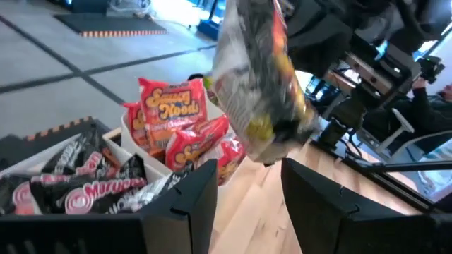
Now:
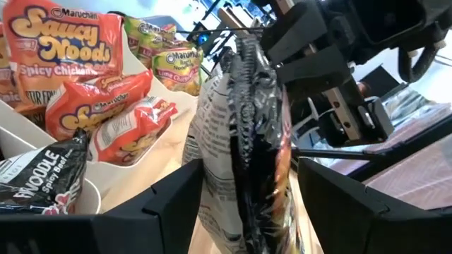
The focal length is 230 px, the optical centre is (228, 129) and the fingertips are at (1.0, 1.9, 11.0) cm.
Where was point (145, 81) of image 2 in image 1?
[224, 122]
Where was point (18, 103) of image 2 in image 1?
[150, 149]
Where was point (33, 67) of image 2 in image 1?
[157, 125]
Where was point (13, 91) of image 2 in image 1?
[146, 142]
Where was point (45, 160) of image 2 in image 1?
[173, 181]
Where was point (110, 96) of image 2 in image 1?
[202, 136]
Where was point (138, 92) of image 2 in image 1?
[220, 131]
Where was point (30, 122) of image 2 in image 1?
[157, 161]
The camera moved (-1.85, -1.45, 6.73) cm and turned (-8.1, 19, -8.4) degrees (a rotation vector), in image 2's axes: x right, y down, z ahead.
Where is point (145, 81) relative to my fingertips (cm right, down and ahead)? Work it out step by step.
Match in image 1: (224, 122)
Lens distortion: small
Corrected for the turn = (224, 122) rotated by (8.1, -19, 8.4) degrees = (148, 81)
Disparity in x = 148 − 145 = 3 px, too small to triangulate
Estimated depth ≈ 30.9 cm
Right of the camera ≈ -11.3 cm
Down from the camera ≈ -6.5 cm
From the fingertips = (right, down, depth) − fingertips = (-11.3, -6.5, 30.9) − (1.0, 1.9, 11.0) = (-12.3, -8.4, 19.9) cm
Between the fingers? no
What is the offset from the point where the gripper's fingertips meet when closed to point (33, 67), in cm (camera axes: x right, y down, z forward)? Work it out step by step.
Match in image 1: (157, 125)
Lens distortion: small, but there's too little parallax to triangulate reliably
Estimated depth ≈ 21.9 cm
Right of the camera ≈ -18.9 cm
Down from the camera ≈ -6.0 cm
From the fingertips = (right, down, depth) − fingertips = (-18.9, -6.0, 21.9) − (1.0, 1.9, 11.0) = (-19.9, -7.9, 10.9) cm
Between the fingers? no
